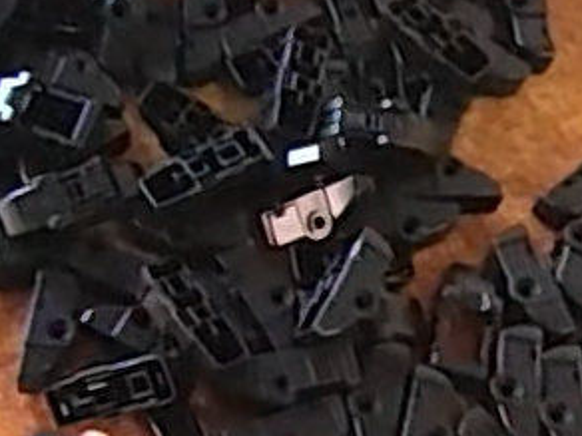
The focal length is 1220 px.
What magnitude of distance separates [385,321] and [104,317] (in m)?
0.103

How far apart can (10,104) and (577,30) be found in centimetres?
24.8

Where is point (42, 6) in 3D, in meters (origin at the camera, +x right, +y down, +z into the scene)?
(-0.101, -0.086, 0.490)

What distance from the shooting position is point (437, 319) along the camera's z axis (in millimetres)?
466

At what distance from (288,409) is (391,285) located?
2.63 inches

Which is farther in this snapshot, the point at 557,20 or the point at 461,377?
the point at 557,20

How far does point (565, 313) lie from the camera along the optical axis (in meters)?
0.465

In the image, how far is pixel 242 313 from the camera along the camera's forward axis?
444 millimetres

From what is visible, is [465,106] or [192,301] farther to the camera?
[465,106]

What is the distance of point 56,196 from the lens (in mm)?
437

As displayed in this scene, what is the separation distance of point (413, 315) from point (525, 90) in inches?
4.74

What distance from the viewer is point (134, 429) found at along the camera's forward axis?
1.394 ft

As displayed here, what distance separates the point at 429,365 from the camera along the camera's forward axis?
45.0 centimetres

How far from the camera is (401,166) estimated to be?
0.472 m

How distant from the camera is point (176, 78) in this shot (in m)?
0.496

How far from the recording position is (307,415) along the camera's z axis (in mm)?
435

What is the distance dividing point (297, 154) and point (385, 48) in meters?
0.078

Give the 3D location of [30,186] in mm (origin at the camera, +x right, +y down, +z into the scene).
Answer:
(-95, -12, 437)

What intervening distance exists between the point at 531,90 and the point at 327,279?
0.474ft

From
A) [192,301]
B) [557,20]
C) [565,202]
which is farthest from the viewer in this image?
[557,20]

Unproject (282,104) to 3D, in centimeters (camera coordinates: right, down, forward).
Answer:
(-0.4, -4.4, 47.4)

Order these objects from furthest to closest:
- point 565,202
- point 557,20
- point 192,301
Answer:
point 557,20 → point 565,202 → point 192,301

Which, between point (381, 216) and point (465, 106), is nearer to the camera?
point (381, 216)
